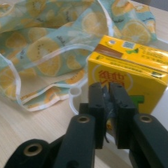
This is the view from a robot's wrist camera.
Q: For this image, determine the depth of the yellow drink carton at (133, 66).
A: The yellow drink carton at (133, 66) sits about 12.2 centimetres away.
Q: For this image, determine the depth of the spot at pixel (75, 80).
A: The spot at pixel (75, 80) sits about 25.4 centimetres away.
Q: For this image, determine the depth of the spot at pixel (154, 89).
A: The spot at pixel (154, 89) sits about 12.0 centimetres away.
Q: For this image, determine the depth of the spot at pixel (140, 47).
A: The spot at pixel (140, 47) sits about 13.7 centimetres away.
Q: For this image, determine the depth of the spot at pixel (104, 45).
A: The spot at pixel (104, 45) sits about 14.1 centimetres away.
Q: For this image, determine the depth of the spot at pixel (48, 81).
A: The spot at pixel (48, 81) sits about 26.1 centimetres away.
